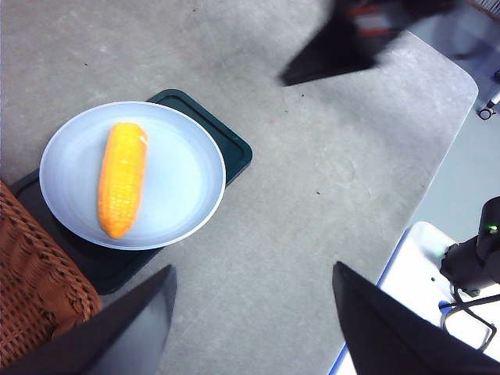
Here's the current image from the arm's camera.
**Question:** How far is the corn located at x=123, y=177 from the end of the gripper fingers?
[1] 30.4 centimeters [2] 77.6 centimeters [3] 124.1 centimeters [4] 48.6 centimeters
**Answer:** [1]

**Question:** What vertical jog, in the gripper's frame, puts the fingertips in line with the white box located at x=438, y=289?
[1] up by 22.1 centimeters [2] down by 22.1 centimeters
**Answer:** [2]

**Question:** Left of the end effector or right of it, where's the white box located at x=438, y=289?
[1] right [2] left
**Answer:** [1]

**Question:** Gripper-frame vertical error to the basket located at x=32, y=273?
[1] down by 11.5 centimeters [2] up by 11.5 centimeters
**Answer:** [1]

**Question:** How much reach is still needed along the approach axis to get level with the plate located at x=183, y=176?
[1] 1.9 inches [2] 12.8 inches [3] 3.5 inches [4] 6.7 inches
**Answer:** [2]

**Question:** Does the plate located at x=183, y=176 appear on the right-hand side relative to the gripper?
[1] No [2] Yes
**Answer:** [1]

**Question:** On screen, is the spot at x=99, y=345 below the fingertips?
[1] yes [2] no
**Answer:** [1]

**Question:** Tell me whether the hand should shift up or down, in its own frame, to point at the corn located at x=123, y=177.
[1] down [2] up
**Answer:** [1]

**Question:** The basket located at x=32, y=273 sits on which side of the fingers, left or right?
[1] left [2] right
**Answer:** [1]

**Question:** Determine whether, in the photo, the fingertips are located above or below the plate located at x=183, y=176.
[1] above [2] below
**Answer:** [2]

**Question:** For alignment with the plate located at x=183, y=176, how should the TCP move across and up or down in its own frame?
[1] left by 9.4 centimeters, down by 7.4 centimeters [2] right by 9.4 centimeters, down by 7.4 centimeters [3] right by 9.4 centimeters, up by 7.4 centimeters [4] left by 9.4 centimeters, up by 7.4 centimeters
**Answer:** [1]

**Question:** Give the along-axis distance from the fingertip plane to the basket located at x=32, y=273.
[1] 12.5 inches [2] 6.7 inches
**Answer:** [2]

